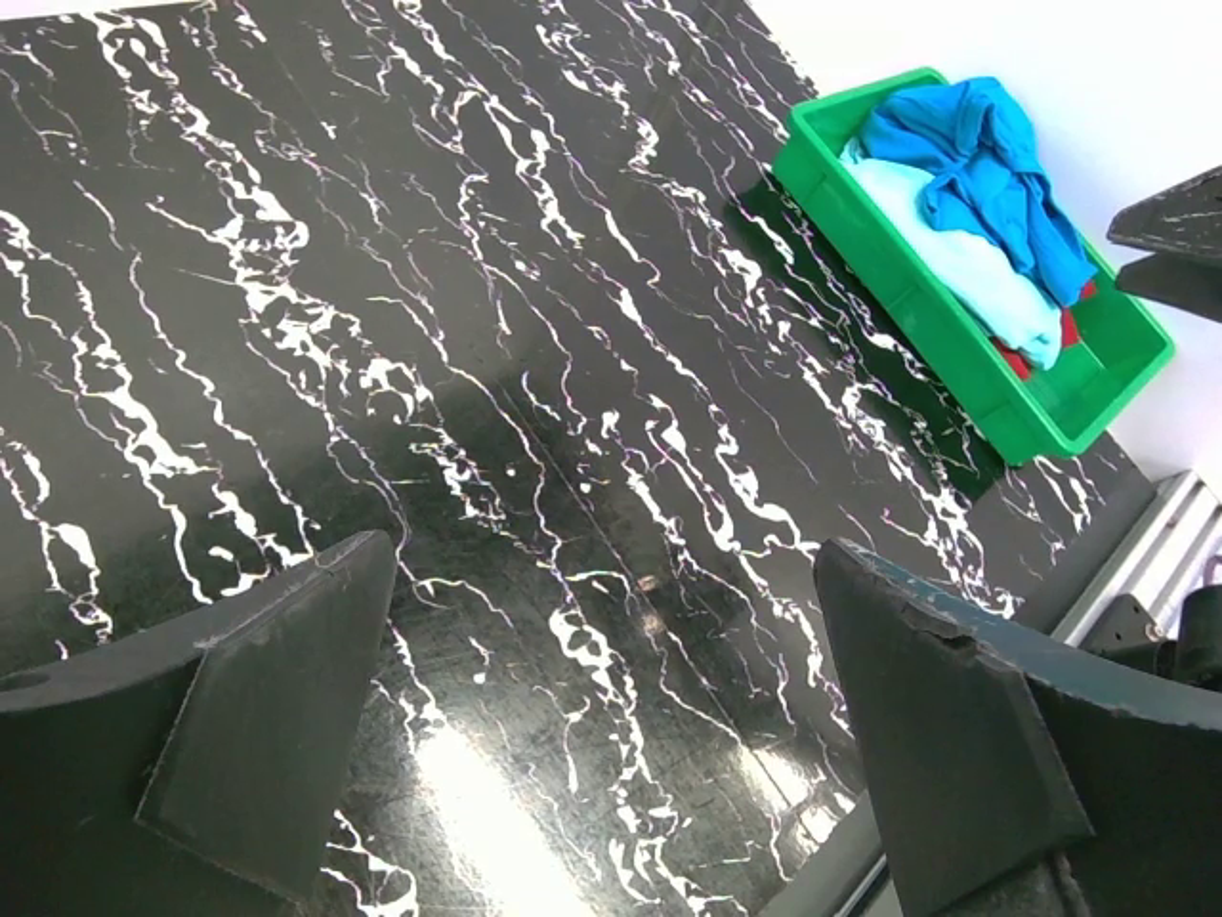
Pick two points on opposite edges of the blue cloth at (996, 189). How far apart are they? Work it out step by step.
True size ≈ 24.3 cm
Endpoints: (907, 89), (1083, 285)
Size in pixels = √((1083 − 907)² + (285 − 89)²) = 263 px
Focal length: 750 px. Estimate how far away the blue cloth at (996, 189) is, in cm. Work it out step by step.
Depth = focal length × true size ÷ size in pixels = 750 × 24.3 ÷ 263 = 69.3 cm
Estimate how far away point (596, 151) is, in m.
0.61
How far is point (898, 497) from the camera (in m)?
0.57
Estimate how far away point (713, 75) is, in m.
0.72
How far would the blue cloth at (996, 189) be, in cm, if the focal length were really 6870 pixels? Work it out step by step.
Depth = focal length × true size ÷ size in pixels = 6870 × 24.3 ÷ 263 = 634.8 cm
